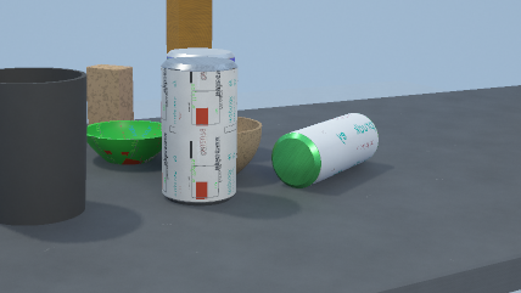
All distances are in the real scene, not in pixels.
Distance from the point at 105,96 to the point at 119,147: 16.6 cm
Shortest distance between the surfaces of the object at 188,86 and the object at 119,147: 7.3 cm
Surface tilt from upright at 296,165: 0°
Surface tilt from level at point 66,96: 88°
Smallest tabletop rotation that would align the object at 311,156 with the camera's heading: 32°
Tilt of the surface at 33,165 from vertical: 3°
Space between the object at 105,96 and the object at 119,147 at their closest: 6.0 cm
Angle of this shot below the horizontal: 13°
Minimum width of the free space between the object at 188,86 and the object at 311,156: 4.5 cm
